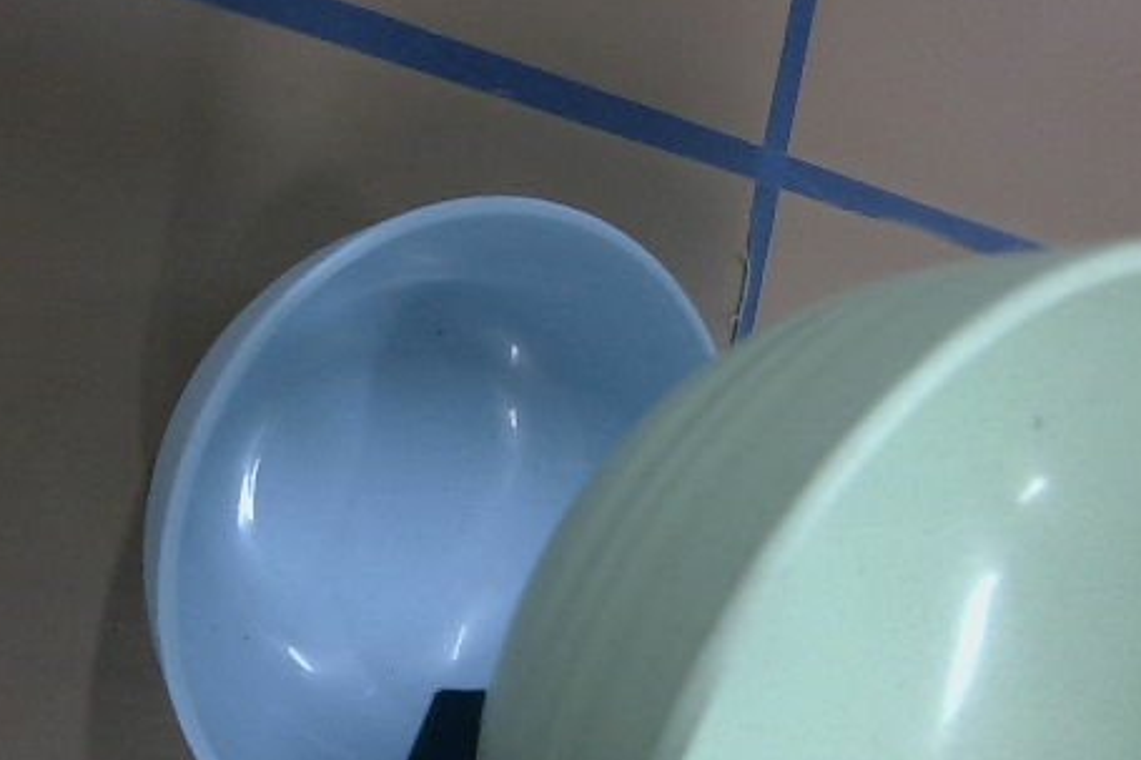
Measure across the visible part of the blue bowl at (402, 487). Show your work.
Physical span: about 12.1 cm
Opposite edges: (191, 748), (559, 206)
Apparent span = sqrt((559 - 191)^2 + (748 - 206)^2) = 655 px
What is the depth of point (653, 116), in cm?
30.6
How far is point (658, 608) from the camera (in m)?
0.102
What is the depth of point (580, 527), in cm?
12.4
